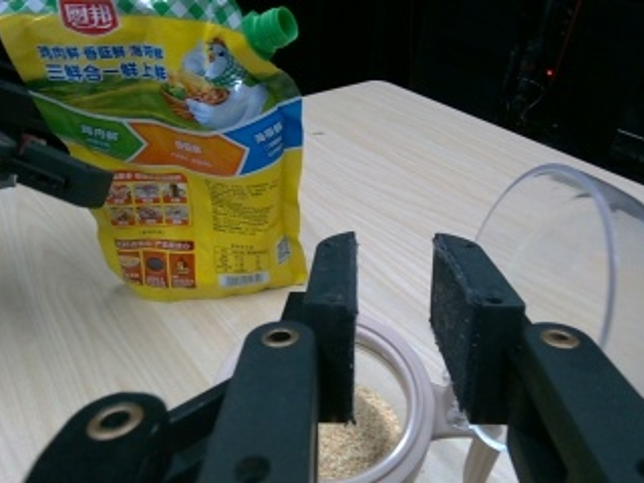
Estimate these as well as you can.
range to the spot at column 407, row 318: 30.8 cm
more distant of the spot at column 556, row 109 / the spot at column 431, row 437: The spot at column 556, row 109
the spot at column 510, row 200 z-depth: 14.1 cm
